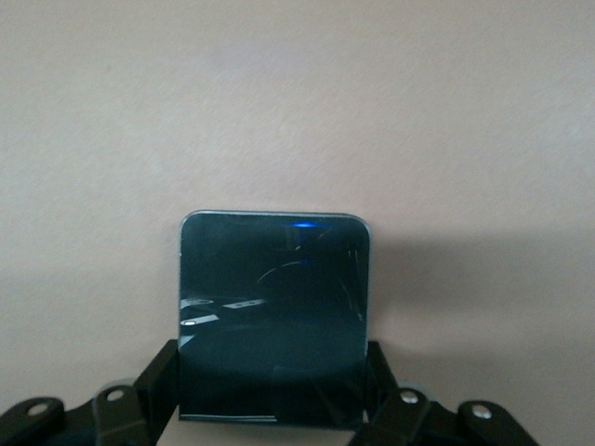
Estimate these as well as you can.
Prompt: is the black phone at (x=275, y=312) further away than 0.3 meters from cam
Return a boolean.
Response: false

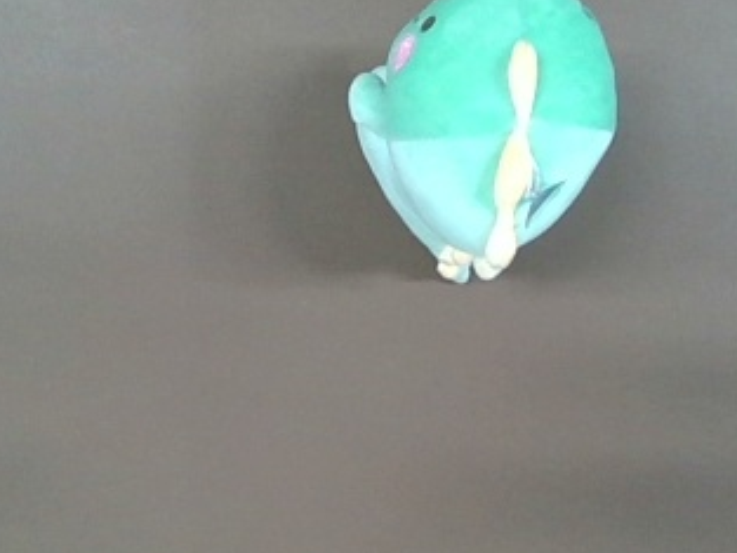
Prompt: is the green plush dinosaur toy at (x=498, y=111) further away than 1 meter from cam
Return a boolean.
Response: false

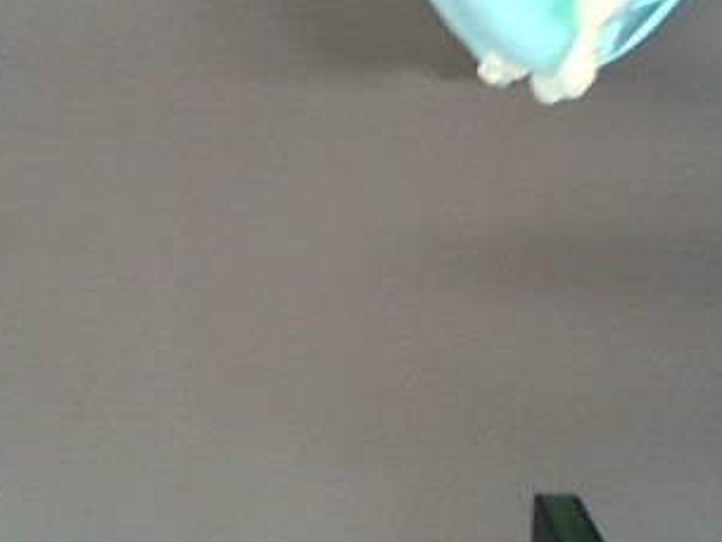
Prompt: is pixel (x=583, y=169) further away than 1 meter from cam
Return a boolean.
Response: false

